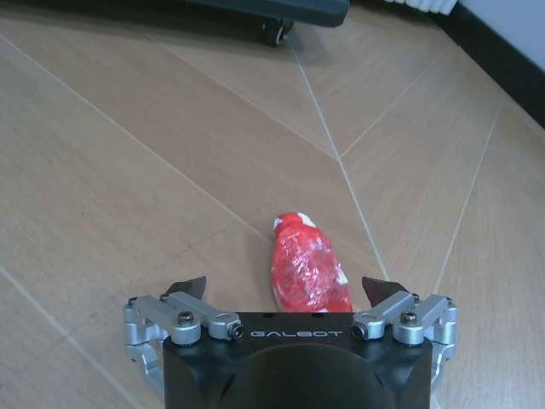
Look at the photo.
Q: Estimate depth: the surface at <362, 144>. [mm]
A: 418 mm
Q: Tell me whether the surface at <281, 105> is closer to the camera than the surface at <198, 159>. Yes or no?
A: No
Q: Please compute the straight-line distance between the surface at <111, 72> and the surface at <362, 144>. [mm]
A: 306 mm
Q: Between the surface at <315, 251> and the surface at <433, 114>, how much farther out is the latter in mm?
A: 286 mm
